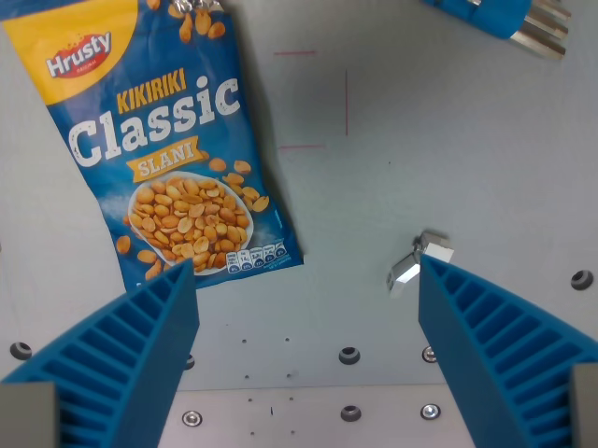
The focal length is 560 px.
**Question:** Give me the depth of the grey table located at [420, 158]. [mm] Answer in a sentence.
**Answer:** It's 412 millimetres away.

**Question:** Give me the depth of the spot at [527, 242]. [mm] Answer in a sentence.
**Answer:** It's 438 millimetres away.

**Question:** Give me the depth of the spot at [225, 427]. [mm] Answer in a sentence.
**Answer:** It's 495 millimetres away.

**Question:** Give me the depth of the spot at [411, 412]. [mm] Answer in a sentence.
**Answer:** It's 491 millimetres away.

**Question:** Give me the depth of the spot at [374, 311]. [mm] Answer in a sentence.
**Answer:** It's 459 millimetres away.

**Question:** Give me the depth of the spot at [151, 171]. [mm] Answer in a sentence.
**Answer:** It's 379 millimetres away.

